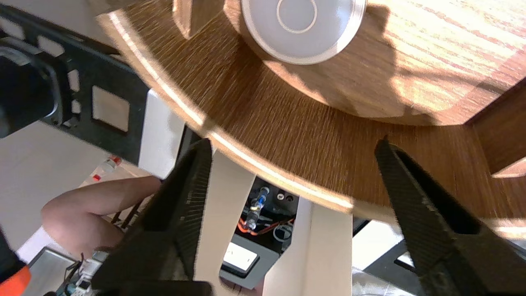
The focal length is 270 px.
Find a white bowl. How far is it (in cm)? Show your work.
Location: (302, 30)
Edge pixels: (250, 32), (356, 32)
Size in the image = 356 - 250 = 106 px
Real size ~ 6.9 cm
Distance = focal length * real size / size in the image = 270 * 6.9 / 106 = 17.6 cm
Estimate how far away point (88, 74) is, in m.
0.315
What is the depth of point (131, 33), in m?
0.158
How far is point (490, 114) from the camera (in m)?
0.224
